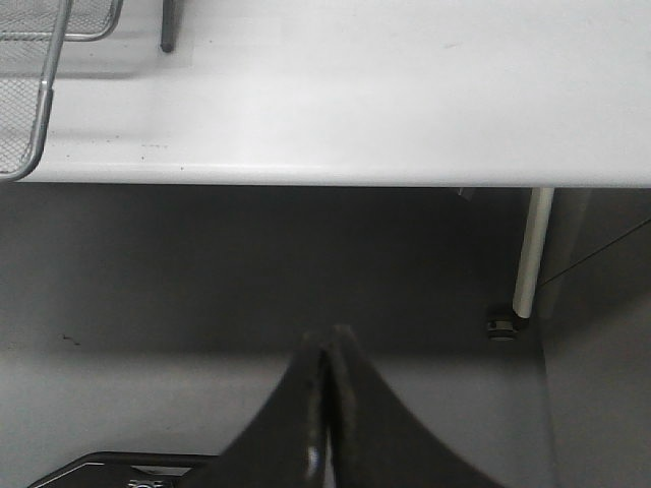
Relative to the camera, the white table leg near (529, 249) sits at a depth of 86.4 cm.
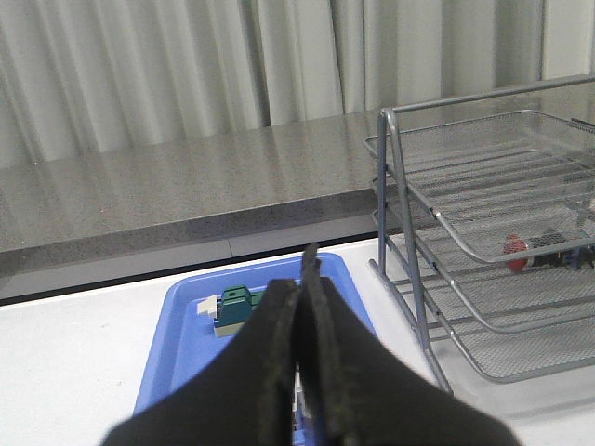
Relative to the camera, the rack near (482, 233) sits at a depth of 43.4 cm.
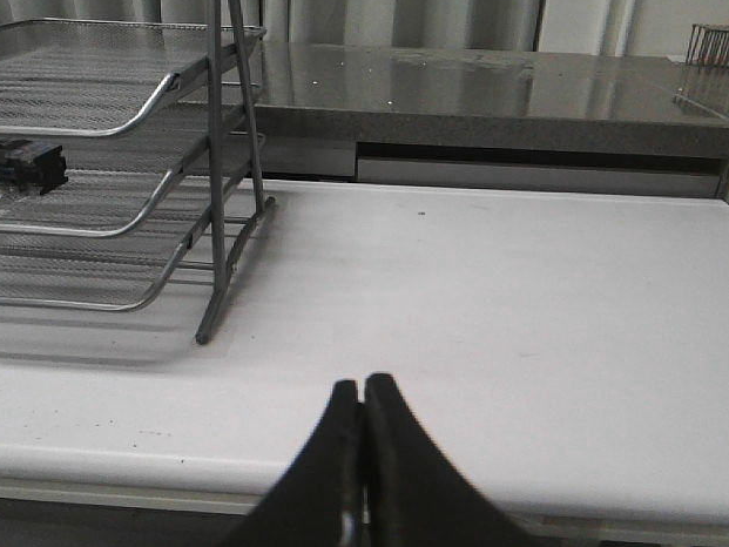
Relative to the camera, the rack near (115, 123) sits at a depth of 35.8 cm.
